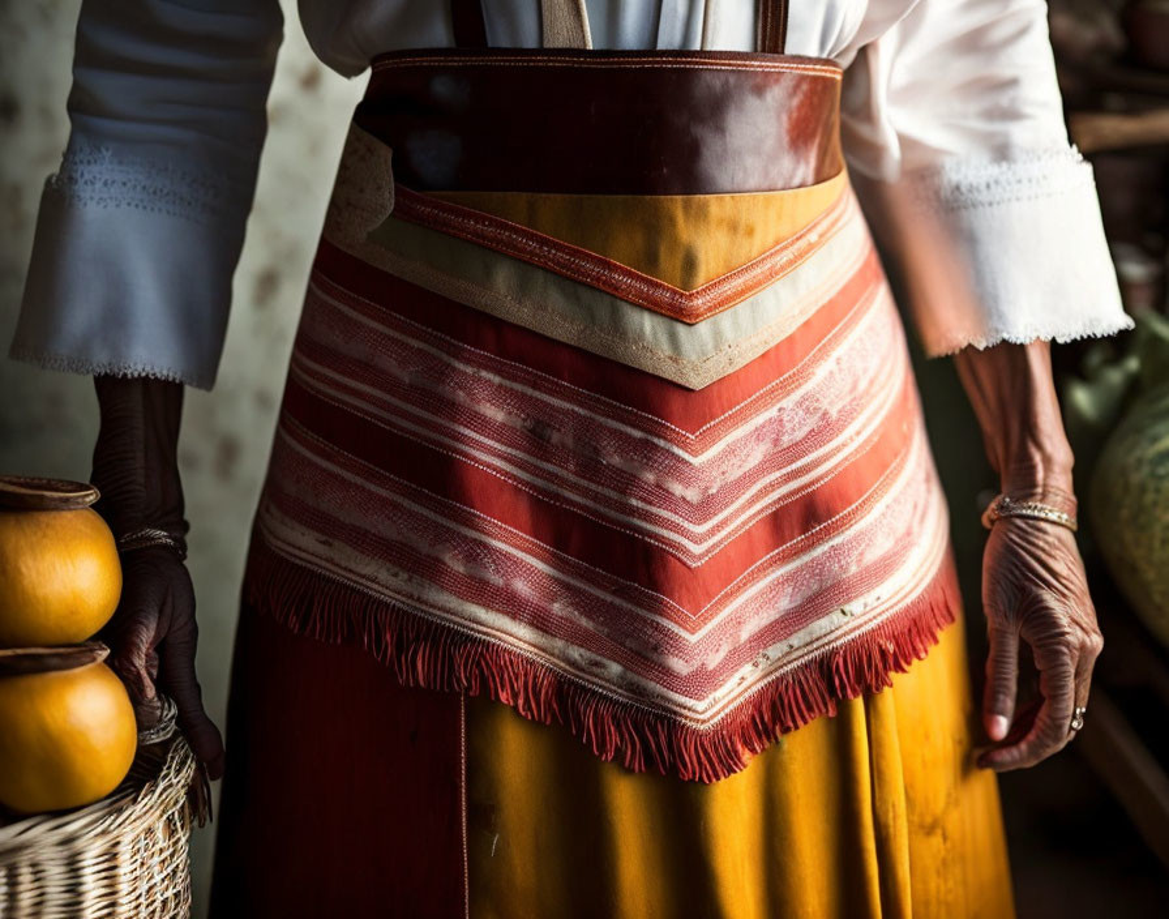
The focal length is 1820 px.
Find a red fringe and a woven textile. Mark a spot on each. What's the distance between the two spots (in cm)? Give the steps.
Red fringe: pixel (573, 697), depth ≈ 110.7 cm
Woven textile: pixel (607, 462), depth ≈ 110.9 cm
Offset across the image ≈ 14.5 cm
Depth offset = 110.9 - 110.7 = 0.2 cm
Straight-line distance = √(offset across the image² + depth offset²) = √(14.5² + 0.2²) = 14.5 cm
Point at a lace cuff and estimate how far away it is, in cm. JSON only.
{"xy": [132, 269], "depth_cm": 124.5}
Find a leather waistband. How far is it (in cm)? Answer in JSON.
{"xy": [606, 119], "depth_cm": 110.5}
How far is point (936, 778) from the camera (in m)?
1.225
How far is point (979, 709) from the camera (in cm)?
129.2
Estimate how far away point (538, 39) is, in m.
1.124
